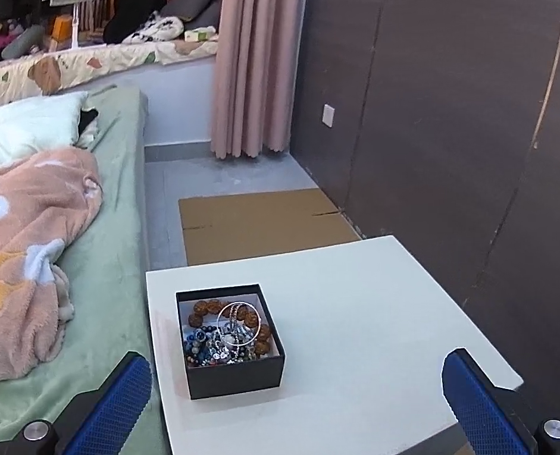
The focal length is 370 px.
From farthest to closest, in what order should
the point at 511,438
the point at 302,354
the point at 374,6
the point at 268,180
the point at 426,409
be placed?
the point at 268,180 > the point at 374,6 > the point at 302,354 > the point at 426,409 > the point at 511,438

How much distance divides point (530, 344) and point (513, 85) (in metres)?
0.631

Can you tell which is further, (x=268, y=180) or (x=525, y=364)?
(x=268, y=180)

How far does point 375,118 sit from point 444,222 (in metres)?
0.500

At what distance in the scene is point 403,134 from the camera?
1146mm

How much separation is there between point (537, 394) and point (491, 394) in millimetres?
899

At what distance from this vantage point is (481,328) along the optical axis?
873 millimetres

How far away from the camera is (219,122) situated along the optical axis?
5.890 ft

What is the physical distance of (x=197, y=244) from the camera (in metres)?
1.358

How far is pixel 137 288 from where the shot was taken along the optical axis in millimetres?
514

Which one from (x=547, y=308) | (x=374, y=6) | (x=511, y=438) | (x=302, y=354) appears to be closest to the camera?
(x=511, y=438)

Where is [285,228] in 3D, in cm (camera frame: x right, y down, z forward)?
(2.4, 0.4, 148.8)

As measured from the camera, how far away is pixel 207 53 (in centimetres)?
171.0

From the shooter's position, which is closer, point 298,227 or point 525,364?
point 525,364

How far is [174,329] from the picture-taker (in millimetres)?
449

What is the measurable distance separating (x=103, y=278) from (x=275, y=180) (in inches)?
54.62

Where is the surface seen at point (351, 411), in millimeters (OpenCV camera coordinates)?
(79, 206, 368)

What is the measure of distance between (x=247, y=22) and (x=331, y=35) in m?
0.409

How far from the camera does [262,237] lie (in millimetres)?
1422

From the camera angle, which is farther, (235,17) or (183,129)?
(183,129)

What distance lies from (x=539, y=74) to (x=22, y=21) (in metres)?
2.891

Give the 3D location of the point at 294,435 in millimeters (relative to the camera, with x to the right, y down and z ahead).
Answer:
(13, 217, 340)

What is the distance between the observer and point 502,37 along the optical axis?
69.7 cm
